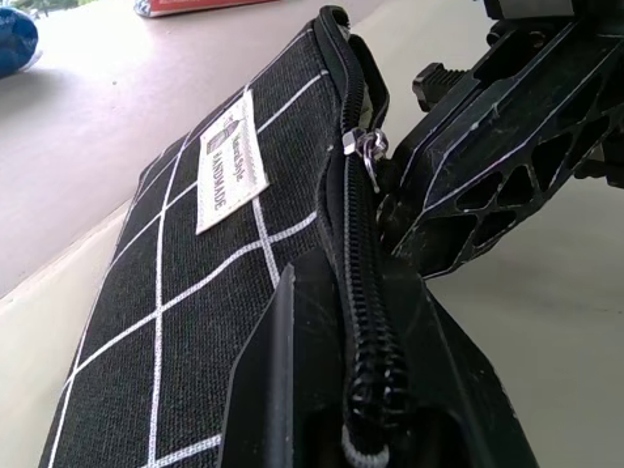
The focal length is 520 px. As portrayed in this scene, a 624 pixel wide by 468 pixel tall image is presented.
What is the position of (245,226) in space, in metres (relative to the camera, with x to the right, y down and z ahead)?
(-0.016, -0.002, 0.129)

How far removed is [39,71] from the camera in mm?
438

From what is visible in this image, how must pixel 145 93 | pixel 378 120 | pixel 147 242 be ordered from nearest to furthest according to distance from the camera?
pixel 378 120, pixel 147 242, pixel 145 93

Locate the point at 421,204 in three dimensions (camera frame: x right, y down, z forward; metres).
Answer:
(0.023, -0.006, 0.108)

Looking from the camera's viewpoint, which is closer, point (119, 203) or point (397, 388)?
point (397, 388)

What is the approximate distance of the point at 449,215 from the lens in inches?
4.30

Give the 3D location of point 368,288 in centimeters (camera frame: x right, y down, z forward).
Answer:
(0.8, 0.8, 7.4)

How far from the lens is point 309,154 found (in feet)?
0.420

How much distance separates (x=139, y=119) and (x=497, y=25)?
0.852ft

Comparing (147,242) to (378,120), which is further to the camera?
(147,242)

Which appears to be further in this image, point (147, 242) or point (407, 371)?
point (147, 242)

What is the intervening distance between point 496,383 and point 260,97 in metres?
0.124

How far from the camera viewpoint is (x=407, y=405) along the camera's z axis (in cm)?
6.1

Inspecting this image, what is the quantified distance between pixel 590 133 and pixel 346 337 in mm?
83

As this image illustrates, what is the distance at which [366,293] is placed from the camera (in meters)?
0.073

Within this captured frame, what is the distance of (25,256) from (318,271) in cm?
19.1

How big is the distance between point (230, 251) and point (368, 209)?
44 mm

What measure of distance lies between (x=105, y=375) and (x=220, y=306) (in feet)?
0.141

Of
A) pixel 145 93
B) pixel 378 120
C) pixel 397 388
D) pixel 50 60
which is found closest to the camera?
pixel 397 388

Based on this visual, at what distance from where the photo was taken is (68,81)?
411mm

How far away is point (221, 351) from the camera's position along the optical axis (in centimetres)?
10.8

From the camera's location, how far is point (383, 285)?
0.249 feet

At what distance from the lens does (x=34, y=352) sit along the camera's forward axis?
0.177 m
